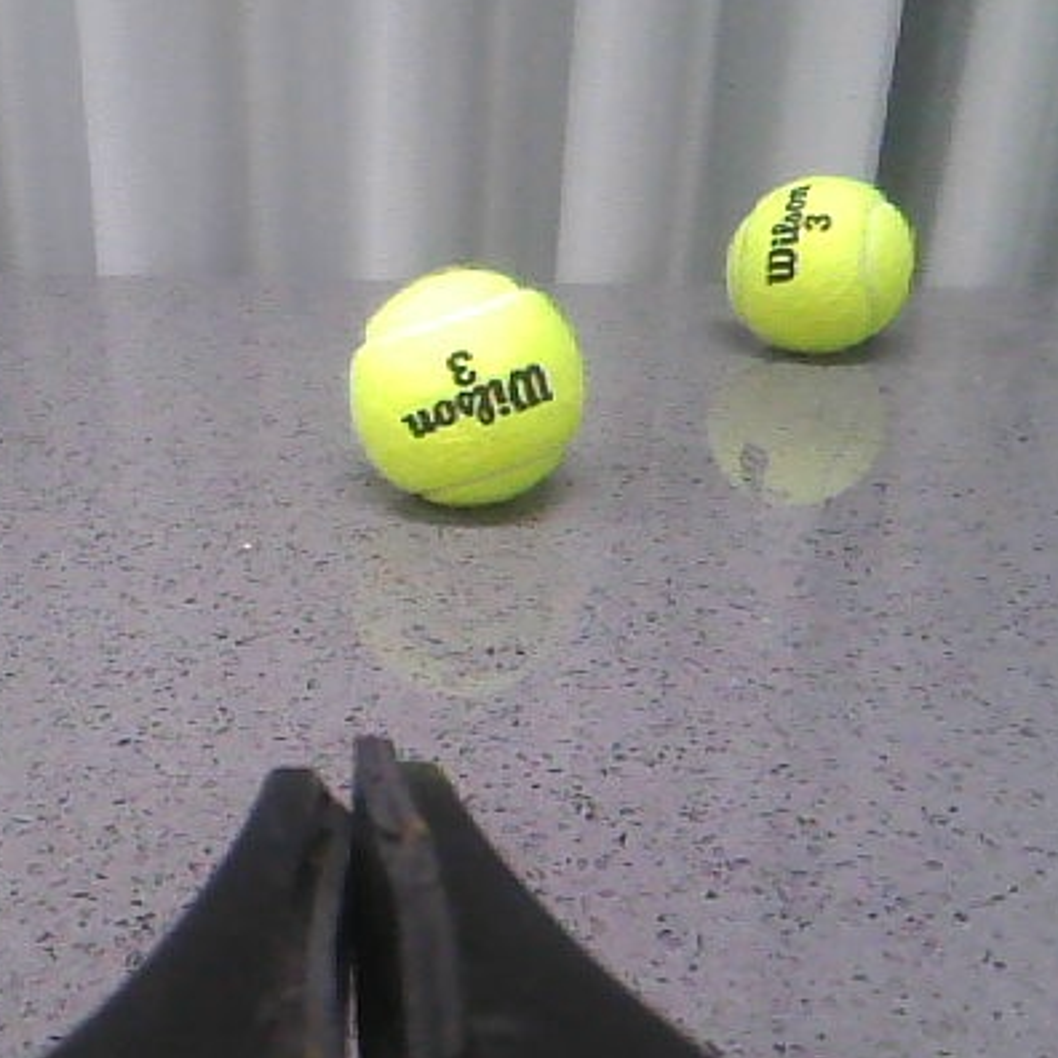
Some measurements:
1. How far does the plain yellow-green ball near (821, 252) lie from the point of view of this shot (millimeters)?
486 mm
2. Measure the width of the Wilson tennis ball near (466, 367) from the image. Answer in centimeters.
6.5 cm
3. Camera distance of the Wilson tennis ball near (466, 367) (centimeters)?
35.2 cm
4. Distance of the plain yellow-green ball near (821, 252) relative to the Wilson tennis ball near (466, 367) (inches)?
8.1 in
